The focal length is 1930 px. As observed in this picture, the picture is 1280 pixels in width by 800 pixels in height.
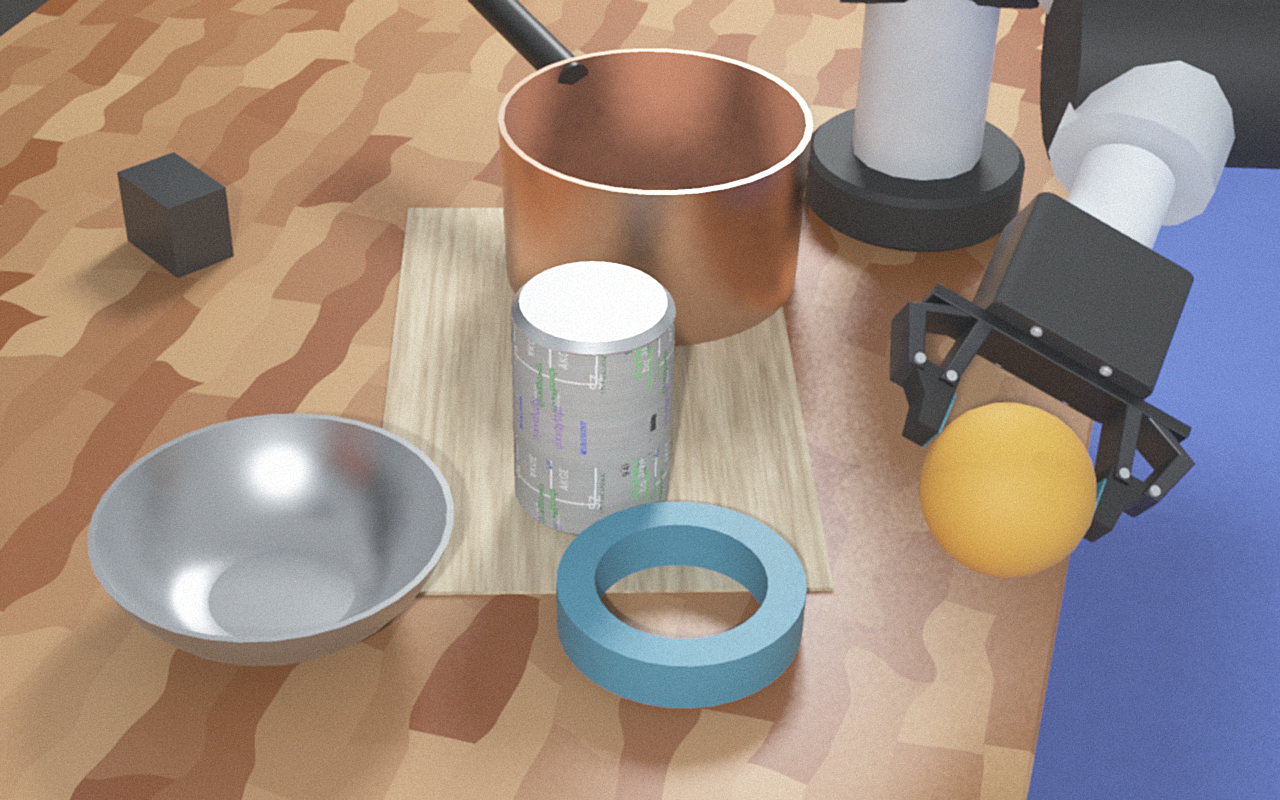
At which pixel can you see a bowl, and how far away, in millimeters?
(271,536), 891 millimeters

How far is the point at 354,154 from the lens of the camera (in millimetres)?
1206

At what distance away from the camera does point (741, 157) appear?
112.9 centimetres

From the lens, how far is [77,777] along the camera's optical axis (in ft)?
2.55

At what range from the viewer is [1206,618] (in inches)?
82.81

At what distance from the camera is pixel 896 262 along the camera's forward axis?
1114 mm

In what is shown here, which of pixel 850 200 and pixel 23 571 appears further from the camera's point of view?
pixel 850 200

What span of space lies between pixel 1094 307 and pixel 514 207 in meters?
0.34

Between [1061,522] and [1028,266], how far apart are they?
11.7 centimetres

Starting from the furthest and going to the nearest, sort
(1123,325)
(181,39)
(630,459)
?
(181,39)
(630,459)
(1123,325)

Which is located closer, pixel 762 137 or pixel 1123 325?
pixel 1123 325

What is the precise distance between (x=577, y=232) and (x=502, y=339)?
0.08 m

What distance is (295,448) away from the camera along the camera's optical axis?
2.950 ft

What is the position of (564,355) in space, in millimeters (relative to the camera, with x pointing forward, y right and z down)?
(841, -33, -19)

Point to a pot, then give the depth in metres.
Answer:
(654, 147), 1.146 metres

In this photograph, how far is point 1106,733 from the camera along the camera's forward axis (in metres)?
1.96

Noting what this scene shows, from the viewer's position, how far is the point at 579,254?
1.01 metres

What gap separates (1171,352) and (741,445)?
66.65 inches

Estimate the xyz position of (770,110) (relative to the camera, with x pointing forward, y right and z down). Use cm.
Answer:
(109.6, 7.4, -16.4)
